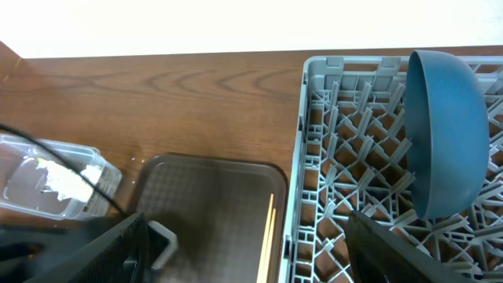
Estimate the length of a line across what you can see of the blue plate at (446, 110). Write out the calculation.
Real span ≈ 16.4 cm
Edge pixels: (443, 53), (451, 215)
Span in pixels = √((451 - 443)² + (215 - 53)²) = 162 px
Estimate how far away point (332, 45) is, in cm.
59.8
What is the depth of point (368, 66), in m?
0.478
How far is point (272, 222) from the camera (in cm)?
43.5
